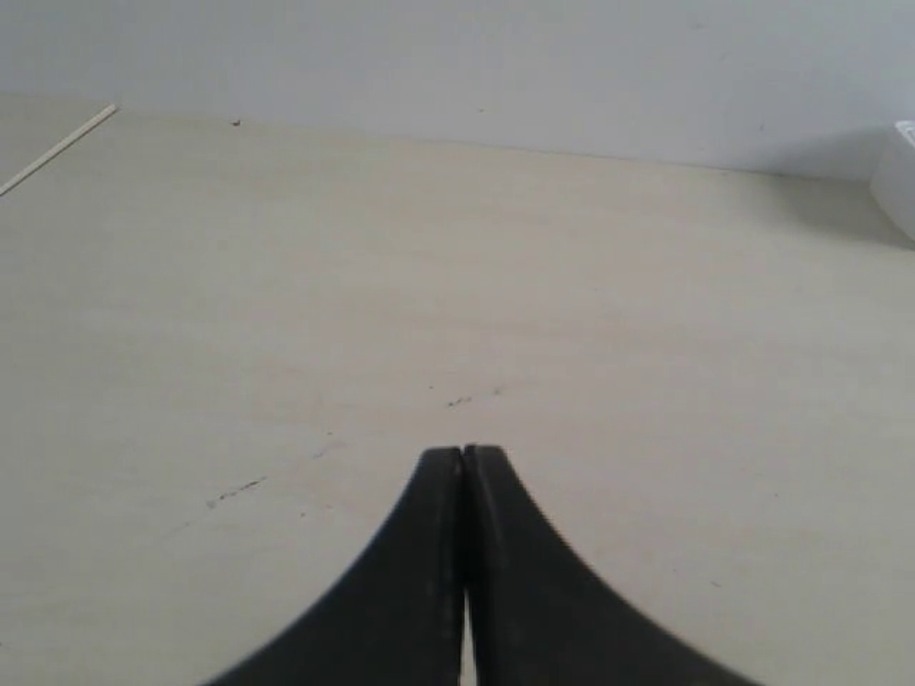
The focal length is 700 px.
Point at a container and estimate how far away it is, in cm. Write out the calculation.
Pixel: (899, 172)
Edge pixels: (892, 126), (892, 222)
Apparent size = 222 - 126 = 96 px
True size ≈ 8.7 cm
Distance = focal length × true size / apparent size = 700 × 8.7 / 96 = 63.4 cm
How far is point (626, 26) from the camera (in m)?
0.597
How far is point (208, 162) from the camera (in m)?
0.606
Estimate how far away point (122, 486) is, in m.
0.325
